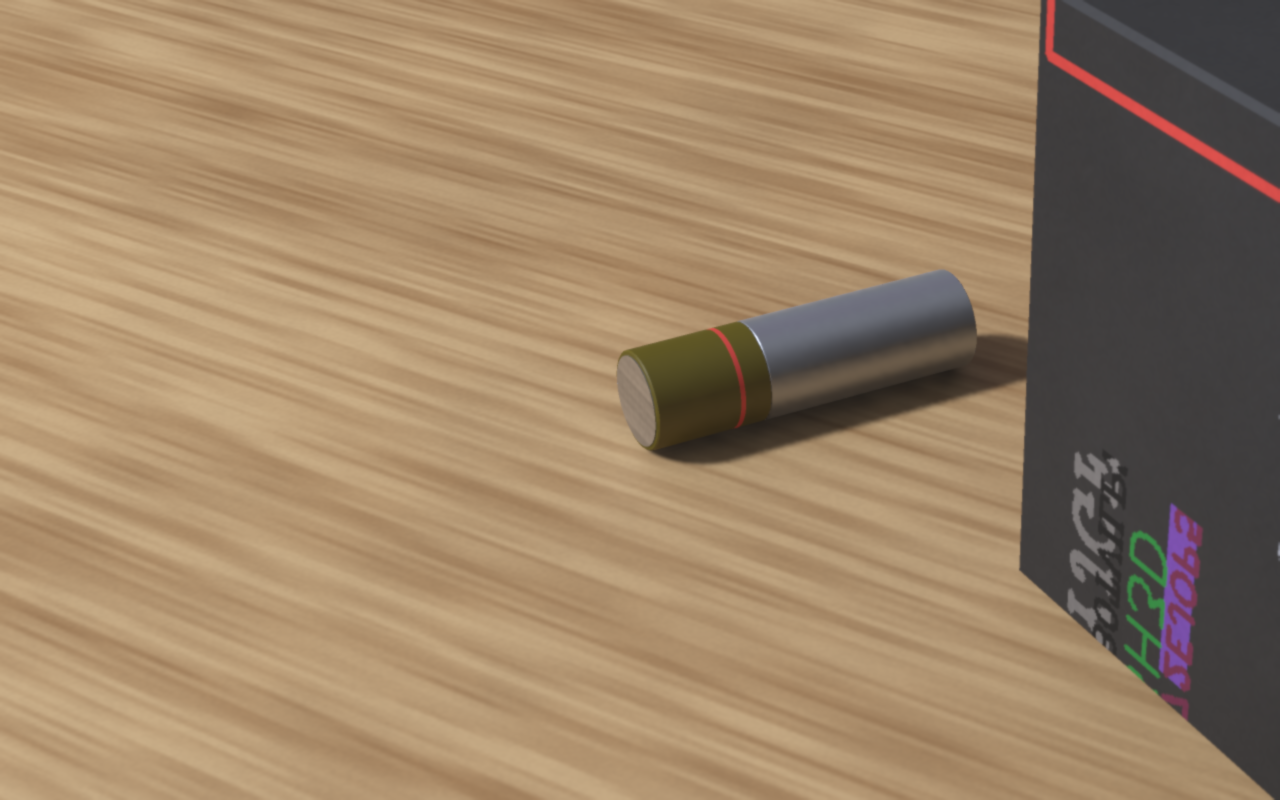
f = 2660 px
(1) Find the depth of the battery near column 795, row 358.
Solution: The camera is separated from the battery near column 795, row 358 by 36.5 cm.
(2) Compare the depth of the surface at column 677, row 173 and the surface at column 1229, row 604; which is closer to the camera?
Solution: Between the surface at column 677, row 173 and the surface at column 1229, row 604, the one more in the foreground is the surface at column 1229, row 604.
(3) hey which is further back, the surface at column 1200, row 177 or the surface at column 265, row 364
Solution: Of the surface at column 1200, row 177 and the surface at column 265, row 364, the camera is farther from the surface at column 265, row 364.
